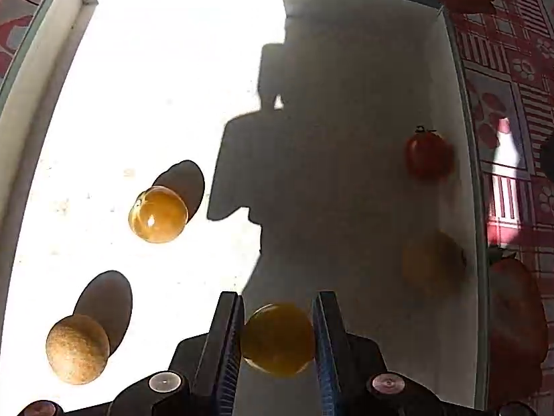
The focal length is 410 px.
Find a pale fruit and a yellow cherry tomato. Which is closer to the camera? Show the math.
Pale fruit: at (432, 260), depth ≈ 15.6 cm
Yellow cherry tomato: at (278, 339), depth ≈ 10.9 cm
Comparison: 10.9 < 15.6
Closer: yellow cherry tomato
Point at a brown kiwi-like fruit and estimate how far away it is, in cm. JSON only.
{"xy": [77, 349], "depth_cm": 12.8}
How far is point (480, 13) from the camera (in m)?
0.243
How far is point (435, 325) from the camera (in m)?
0.165
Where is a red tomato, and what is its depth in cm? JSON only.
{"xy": [429, 156], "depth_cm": 17.9}
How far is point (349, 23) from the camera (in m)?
0.215
